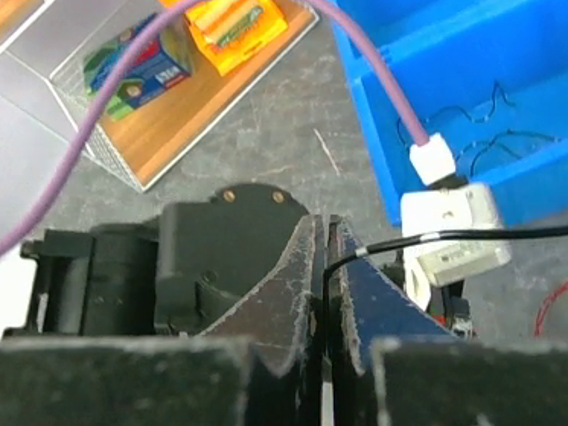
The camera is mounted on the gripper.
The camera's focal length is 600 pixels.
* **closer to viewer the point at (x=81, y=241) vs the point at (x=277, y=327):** The point at (x=277, y=327)
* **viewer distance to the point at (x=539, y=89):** 0.53 meters
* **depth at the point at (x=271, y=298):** 0.10 meters
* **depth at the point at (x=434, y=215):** 0.27 meters
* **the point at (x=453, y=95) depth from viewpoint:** 0.53 meters
